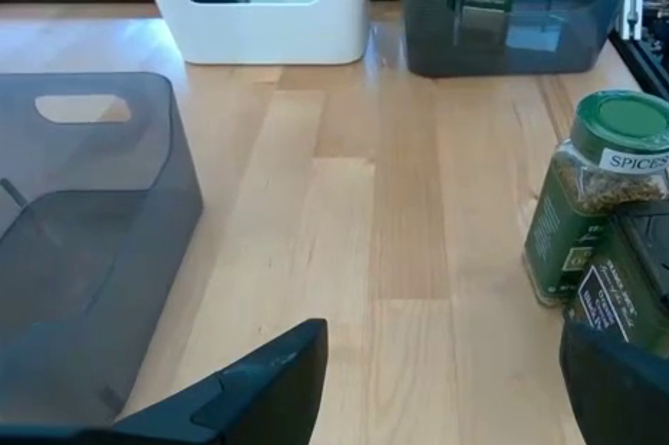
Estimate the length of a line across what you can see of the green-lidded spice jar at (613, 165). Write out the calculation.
True span ≈ 9.9 cm
Endpoints: (574, 292), (637, 92)
Apparent span = sqrt((637 - 574)^2 + (292 - 92)^2) = 210 px
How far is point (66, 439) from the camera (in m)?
0.038
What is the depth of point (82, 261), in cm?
28.5
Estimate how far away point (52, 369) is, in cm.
17.1
